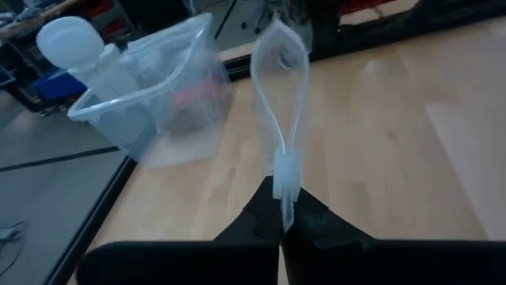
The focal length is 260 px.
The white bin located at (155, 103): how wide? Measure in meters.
0.273 m.
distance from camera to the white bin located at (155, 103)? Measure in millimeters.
327 mm.
